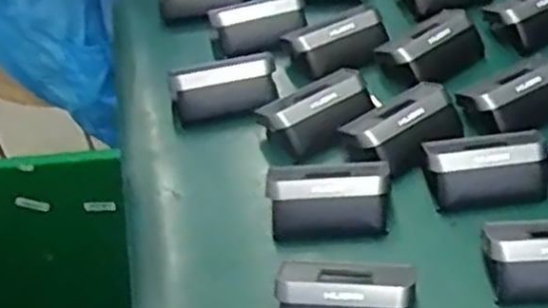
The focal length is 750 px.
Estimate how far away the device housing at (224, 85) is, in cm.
51.8
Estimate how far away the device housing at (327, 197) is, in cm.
44.7
